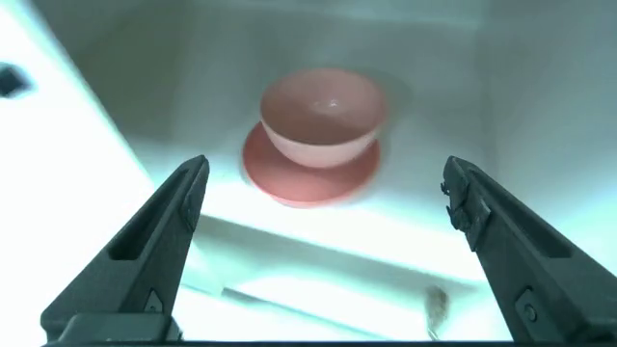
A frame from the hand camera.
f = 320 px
Quick sanity check: pixel (468,307) more than 800 mm out from the camera? Answer: No.
When you look at this photo, can you tell me which of the two, pixel (538,65) or pixel (414,65), is positioned farther away from the camera that took it? Answer: Comparing pixel (538,65) with pixel (414,65), the object at greater depth is pixel (414,65).
Out of pixel (579,192) and pixel (388,240), which is closer in? Answer: Of pixel (579,192) and pixel (388,240), the lower depth value goes to pixel (579,192).
What's the depth to pixel (426,180)? Answer: The distance between the lens and pixel (426,180) is 352 mm.
How far back from the lens is pixel (505,82)? Answer: The depth of pixel (505,82) is 380 mm.
